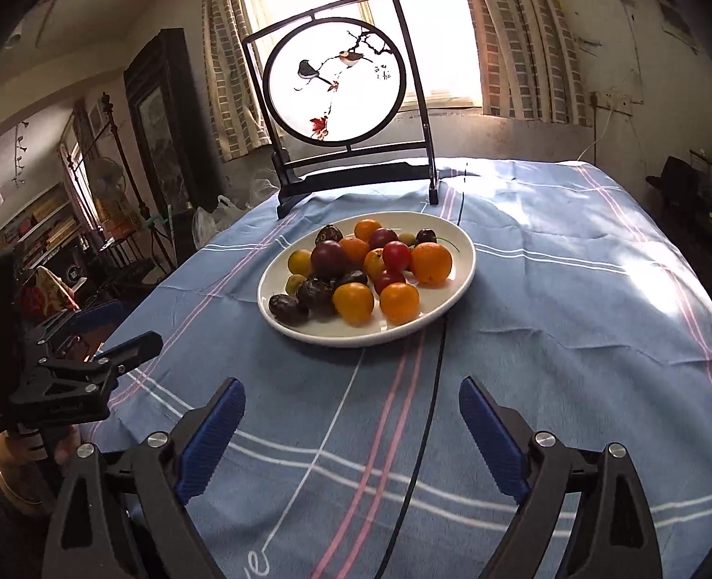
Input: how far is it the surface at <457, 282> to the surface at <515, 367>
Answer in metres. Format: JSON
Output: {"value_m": 0.112}
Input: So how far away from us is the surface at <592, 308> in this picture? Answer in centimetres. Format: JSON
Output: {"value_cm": 22.2}
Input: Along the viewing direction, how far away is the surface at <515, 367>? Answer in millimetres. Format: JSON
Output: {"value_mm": 203}
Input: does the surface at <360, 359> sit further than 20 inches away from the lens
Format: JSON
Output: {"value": false}
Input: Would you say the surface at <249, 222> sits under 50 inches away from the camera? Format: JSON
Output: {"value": true}
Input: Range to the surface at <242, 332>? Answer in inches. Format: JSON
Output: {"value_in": 12.7}
